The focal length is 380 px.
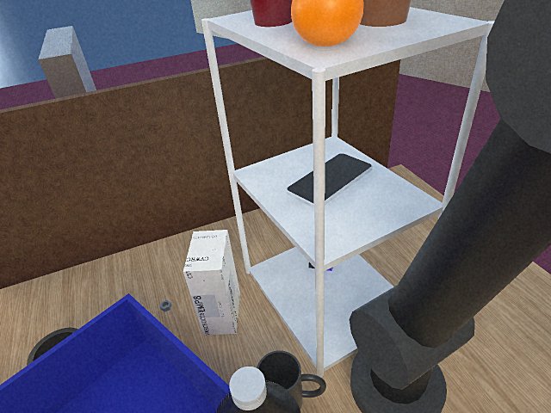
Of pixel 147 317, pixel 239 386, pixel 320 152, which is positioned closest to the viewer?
pixel 239 386

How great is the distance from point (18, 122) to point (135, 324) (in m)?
0.460

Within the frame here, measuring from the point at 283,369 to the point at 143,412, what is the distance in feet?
0.768

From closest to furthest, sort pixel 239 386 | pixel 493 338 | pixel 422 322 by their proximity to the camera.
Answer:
pixel 239 386, pixel 422 322, pixel 493 338

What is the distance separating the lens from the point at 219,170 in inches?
39.05

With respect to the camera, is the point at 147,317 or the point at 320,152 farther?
the point at 147,317

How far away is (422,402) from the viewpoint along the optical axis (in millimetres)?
564

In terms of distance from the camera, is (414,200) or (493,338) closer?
(414,200)

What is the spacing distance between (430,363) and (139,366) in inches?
19.07

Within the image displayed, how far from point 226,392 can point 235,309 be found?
220 mm

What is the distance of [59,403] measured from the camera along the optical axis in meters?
0.623

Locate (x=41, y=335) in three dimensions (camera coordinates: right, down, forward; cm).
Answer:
(-45.6, 25.1, 74.9)

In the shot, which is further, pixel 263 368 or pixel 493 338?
pixel 493 338

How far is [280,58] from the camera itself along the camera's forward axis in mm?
386

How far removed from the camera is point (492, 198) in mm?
283

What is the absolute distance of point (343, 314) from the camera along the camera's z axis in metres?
0.722

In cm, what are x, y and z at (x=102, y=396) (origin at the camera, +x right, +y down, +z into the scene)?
(-28.9, 31.6, 64.0)

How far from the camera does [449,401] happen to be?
59.6 centimetres

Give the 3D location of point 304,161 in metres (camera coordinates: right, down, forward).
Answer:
(0.052, -0.081, 0.690)

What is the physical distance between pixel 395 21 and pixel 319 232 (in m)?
0.251

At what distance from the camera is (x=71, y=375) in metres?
0.621

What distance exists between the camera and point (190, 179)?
0.973 m

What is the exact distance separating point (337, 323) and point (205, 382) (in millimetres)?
264
